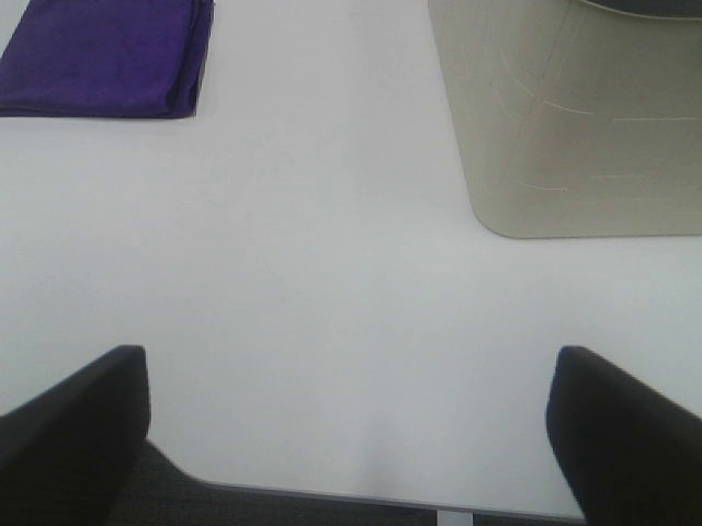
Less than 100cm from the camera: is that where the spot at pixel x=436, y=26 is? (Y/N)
Y
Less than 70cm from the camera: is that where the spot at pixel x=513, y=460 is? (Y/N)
Y
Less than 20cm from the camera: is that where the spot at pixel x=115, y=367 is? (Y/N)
Y
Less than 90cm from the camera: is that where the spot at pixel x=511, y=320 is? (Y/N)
Y
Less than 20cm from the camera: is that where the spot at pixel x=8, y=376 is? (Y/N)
N
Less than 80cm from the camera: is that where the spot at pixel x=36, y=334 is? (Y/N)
Y
